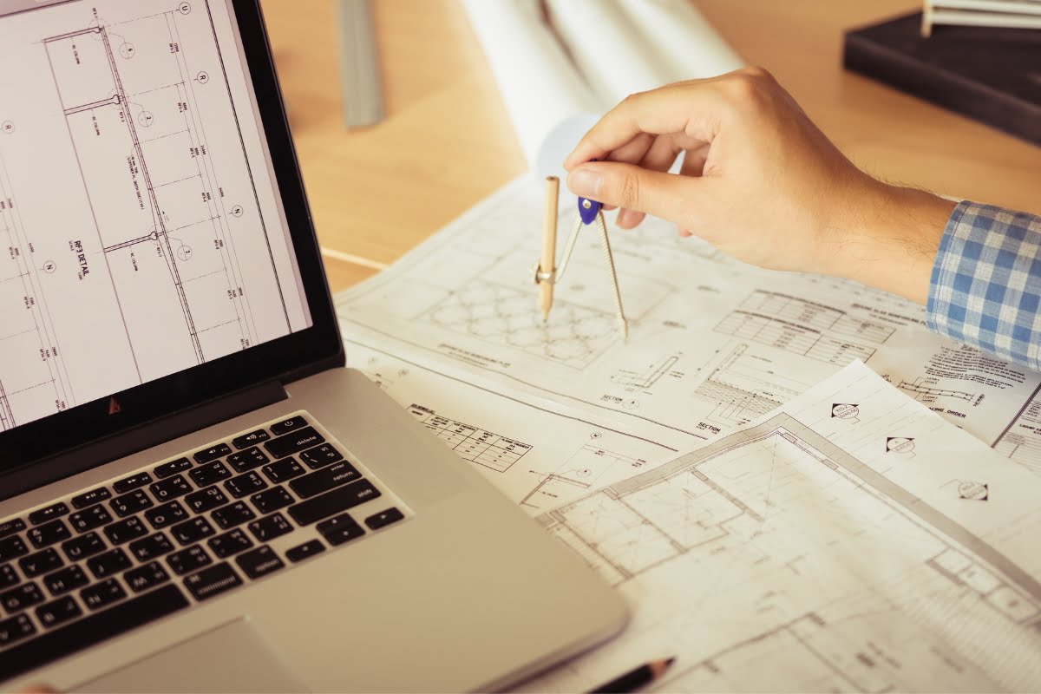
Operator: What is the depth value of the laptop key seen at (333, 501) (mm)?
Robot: The camera is 750 mm from the laptop key seen at (333, 501).
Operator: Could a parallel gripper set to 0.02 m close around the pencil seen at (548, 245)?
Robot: yep
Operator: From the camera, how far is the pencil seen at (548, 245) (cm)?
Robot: The camera is 90 cm from the pencil seen at (548, 245).
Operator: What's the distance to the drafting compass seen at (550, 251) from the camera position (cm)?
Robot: Roughly 90 cm.
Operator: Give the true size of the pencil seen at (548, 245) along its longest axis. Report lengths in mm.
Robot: 82 mm.
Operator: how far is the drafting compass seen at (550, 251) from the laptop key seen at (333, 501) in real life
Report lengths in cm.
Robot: Straight line: 22 cm.
